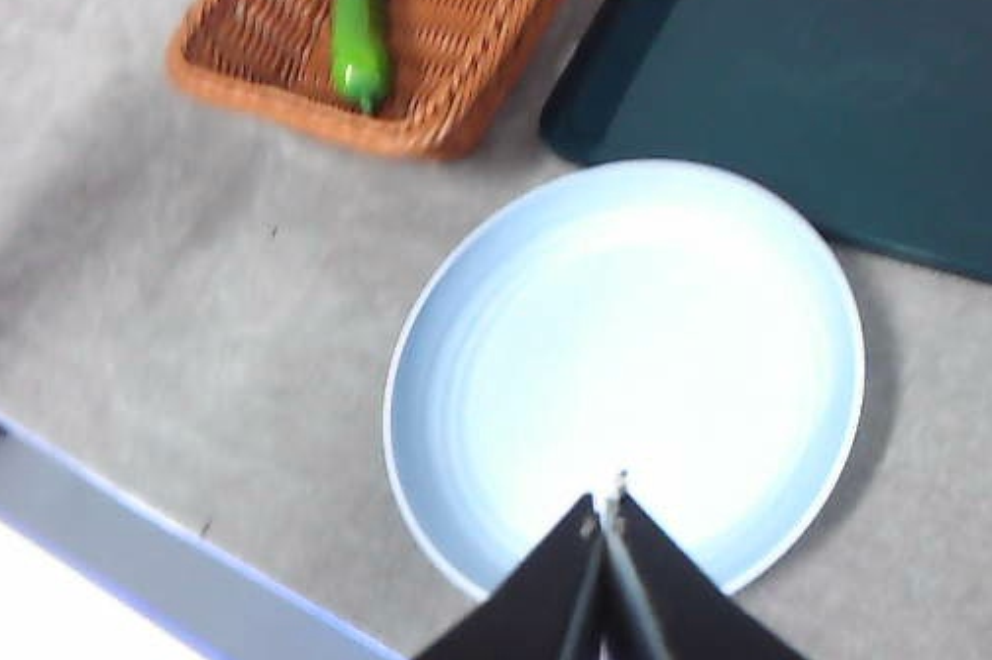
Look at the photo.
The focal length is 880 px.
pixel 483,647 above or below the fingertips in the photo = below
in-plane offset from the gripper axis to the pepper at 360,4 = left by 131 mm and up by 70 mm
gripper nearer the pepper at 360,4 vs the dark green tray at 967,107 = the dark green tray
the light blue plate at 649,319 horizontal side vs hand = right
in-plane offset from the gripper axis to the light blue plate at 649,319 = right by 19 mm and down by 58 mm
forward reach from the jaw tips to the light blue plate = 261 mm
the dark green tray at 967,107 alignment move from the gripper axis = right by 152 mm and up by 30 mm
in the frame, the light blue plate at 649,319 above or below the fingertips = above
